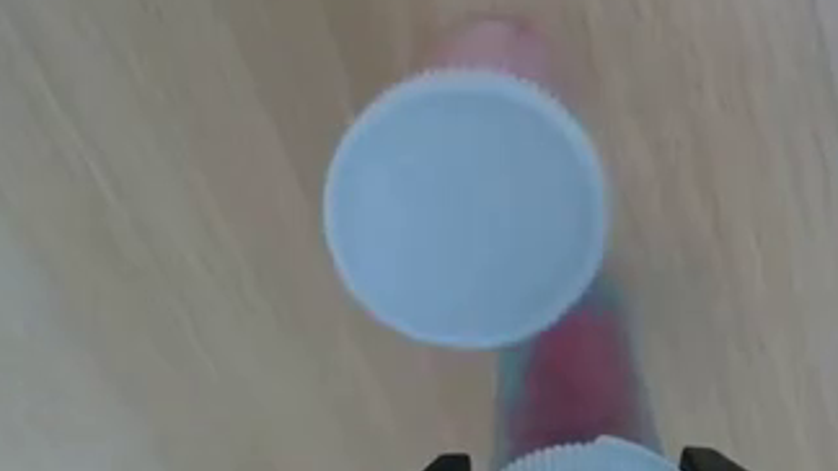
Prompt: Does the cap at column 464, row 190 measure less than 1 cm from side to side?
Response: No

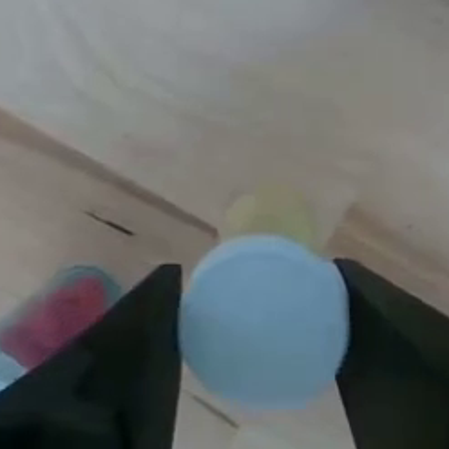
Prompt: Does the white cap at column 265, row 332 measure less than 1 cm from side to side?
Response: No

